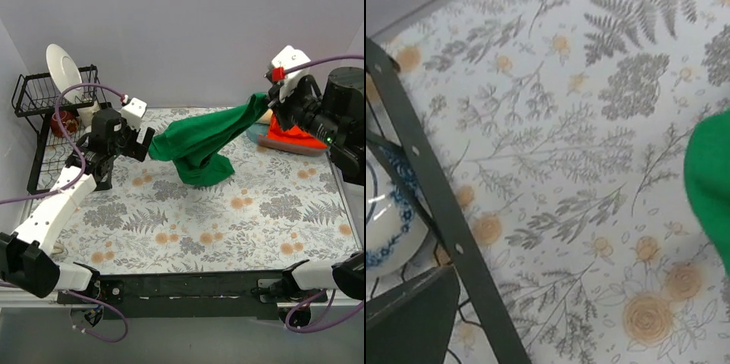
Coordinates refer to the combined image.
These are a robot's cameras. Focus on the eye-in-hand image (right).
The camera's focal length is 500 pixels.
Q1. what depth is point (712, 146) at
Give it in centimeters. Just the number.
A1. 19

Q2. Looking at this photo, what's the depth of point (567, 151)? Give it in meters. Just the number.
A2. 0.44

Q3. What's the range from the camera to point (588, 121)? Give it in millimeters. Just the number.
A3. 441

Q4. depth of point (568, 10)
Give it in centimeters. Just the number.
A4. 48

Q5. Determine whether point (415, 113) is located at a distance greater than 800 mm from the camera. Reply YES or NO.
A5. NO.

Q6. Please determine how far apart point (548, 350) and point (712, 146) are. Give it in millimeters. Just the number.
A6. 261

